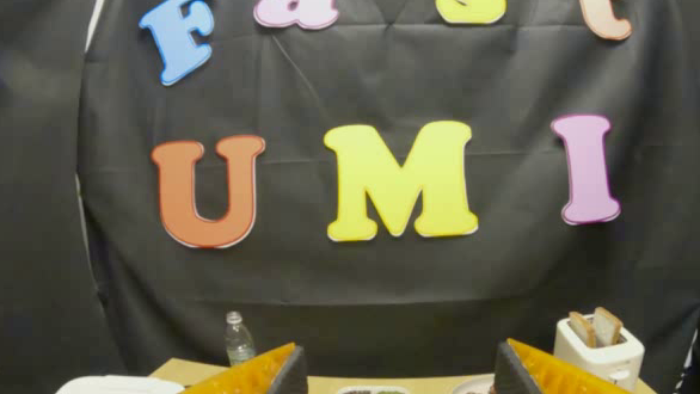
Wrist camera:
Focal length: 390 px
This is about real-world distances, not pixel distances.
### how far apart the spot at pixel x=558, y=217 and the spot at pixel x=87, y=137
1233 millimeters.

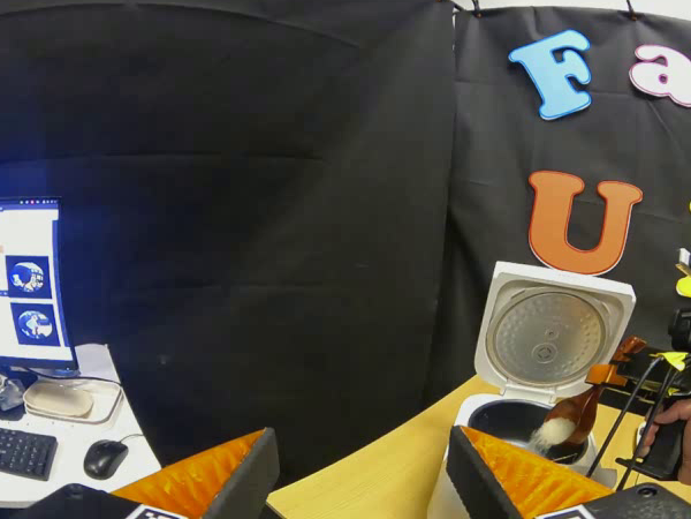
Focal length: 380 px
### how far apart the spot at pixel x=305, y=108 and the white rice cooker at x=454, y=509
856 millimeters.

